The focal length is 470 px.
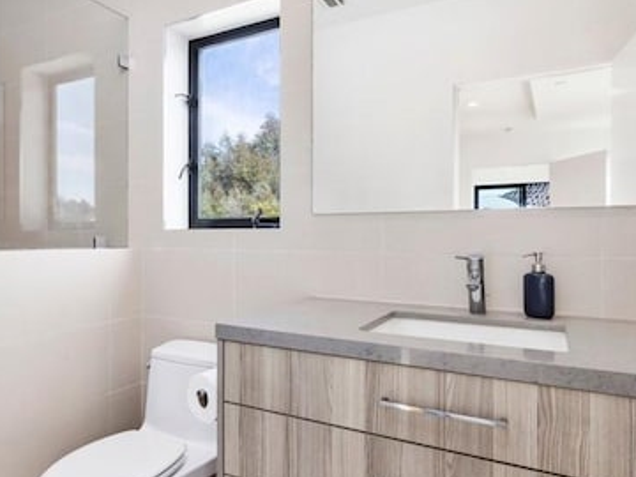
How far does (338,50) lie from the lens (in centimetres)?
171

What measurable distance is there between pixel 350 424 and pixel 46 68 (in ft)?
6.17

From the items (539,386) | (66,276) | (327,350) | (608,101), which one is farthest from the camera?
(66,276)

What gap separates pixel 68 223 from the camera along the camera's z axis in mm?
1919

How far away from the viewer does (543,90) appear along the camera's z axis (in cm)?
147

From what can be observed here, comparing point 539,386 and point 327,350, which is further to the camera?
point 327,350

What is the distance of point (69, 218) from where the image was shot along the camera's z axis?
1.94 meters

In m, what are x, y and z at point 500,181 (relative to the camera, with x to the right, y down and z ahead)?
(0.54, -0.17, 1.50)

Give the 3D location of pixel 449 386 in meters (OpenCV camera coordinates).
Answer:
(0.26, 0.30, 1.00)

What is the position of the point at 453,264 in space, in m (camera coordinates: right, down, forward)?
(0.41, 0.08, 1.53)

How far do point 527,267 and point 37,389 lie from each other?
1701mm

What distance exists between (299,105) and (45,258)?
1112mm

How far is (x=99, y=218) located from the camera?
2.03 meters

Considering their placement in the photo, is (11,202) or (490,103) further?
(11,202)

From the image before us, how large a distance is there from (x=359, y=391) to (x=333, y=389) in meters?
0.06

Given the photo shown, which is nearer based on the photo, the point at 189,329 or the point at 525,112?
the point at 525,112

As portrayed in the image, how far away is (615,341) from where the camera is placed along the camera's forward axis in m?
1.12

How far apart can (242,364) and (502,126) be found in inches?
41.3

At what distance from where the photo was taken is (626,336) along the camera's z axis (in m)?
1.18

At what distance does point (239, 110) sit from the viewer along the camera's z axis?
204 centimetres

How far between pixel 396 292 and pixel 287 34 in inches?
40.7

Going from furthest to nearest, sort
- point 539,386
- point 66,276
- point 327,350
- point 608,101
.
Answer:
point 66,276
point 608,101
point 327,350
point 539,386

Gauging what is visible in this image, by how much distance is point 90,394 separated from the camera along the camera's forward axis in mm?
1844
